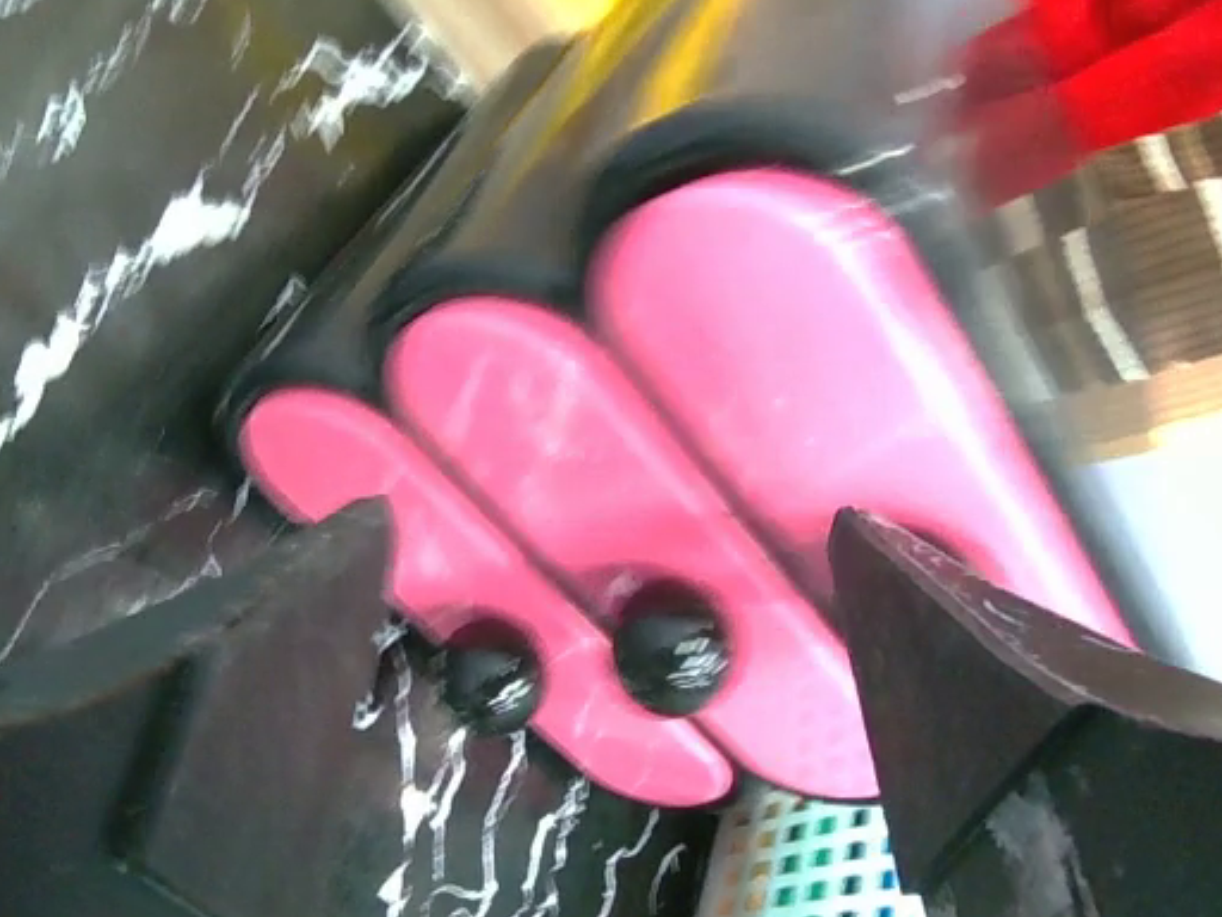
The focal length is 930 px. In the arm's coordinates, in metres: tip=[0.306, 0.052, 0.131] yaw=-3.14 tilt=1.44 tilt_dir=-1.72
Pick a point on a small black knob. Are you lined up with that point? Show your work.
Small black knob: pixel (667, 638)
Where the gripper would land if lowered straight down: (206, 649)
Gap right in the picture ≈ 0.049 m
Gap up in the picture ≈ -0.003 m
Picture right, in the arm's axes = (cos(yaw), sin(yaw)) = (cos(-3.14), sin(-3.14)) = (-1.000, -0.002)
Picture up, in the arm's axes = (-sin(yaw), cos(yaw)) = (0.002, -1.000)
Move = gap right × picture right + gap up × picture up = 0.049 × (-1.000, -0.002) + (-0.003) × (0.002, -1.000) = (-0.049, 0.003) m
Goal = tip + move = (0.306, 0.052) + (-0.049, 0.003) = (0.257, 0.055) m
Length of the move = √((-0.049)² + 0.003²) = 0.049 m
Lined up (within 0.02 m)? 0.049 ≥ 0.02, so no
